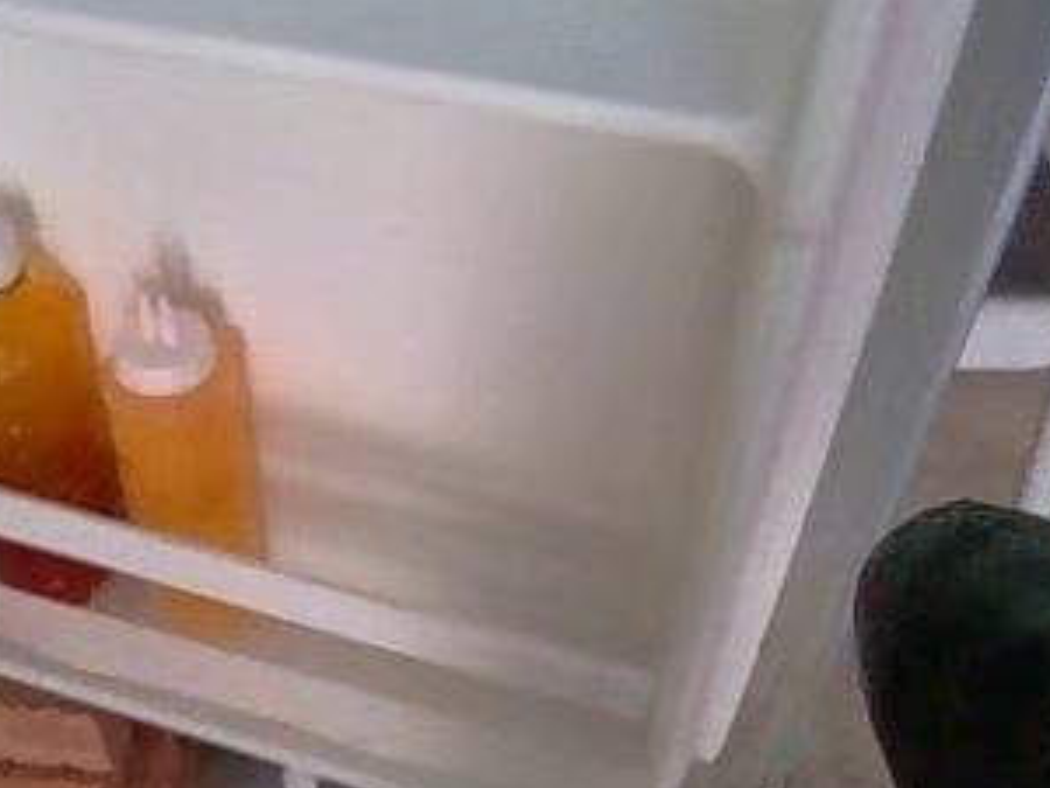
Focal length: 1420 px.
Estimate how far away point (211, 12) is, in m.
0.375
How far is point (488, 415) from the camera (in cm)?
54.0
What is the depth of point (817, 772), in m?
0.936
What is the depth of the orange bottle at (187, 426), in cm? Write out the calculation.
Physical size ≈ 5.3 cm
Endpoints: (114, 435), (249, 419)
Apparent size = √((249 - 114)² + (435 - 419)²) = 136 px
Depth = focal length · physical size / apparent size = 1420 · 5.3 / 136 = 55.3 cm
